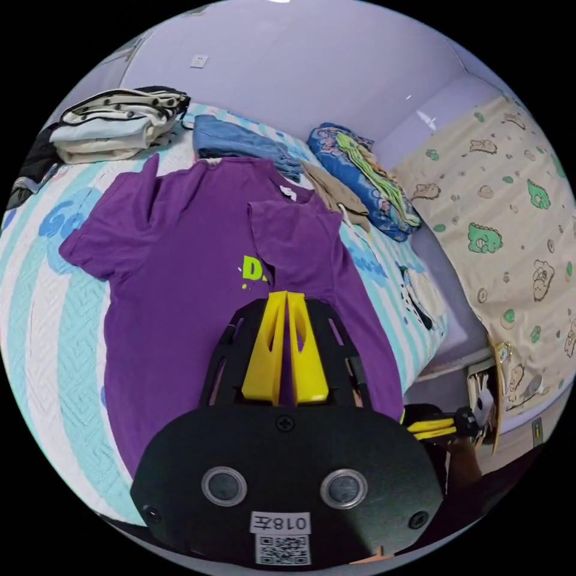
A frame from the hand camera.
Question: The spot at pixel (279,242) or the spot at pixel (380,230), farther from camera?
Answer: the spot at pixel (380,230)

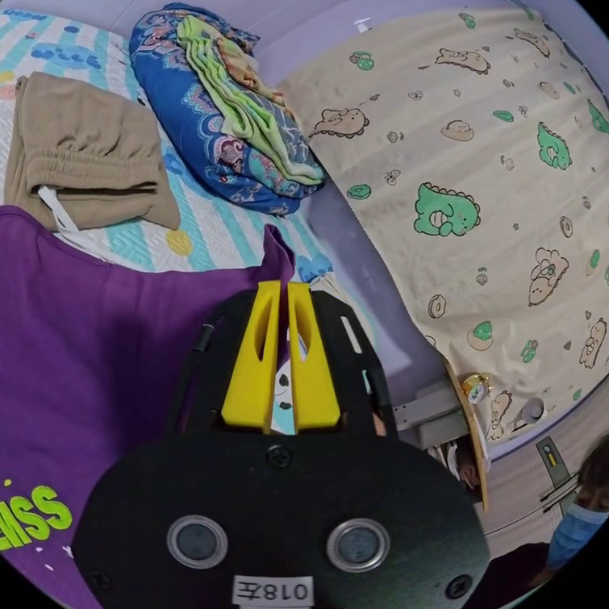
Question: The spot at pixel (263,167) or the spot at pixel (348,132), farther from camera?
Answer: the spot at pixel (348,132)

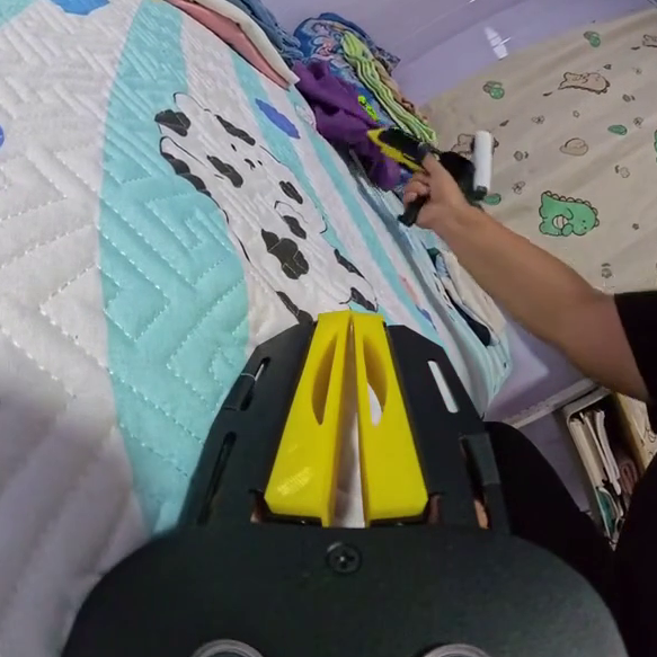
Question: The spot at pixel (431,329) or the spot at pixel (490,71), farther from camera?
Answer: the spot at pixel (490,71)

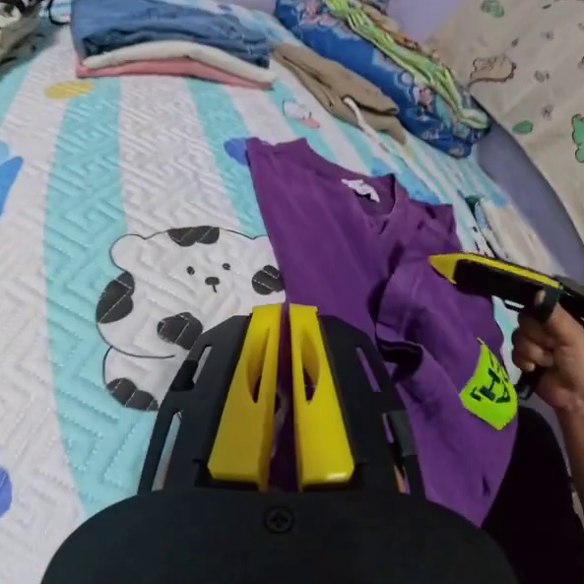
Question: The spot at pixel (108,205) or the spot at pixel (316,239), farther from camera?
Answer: the spot at pixel (316,239)

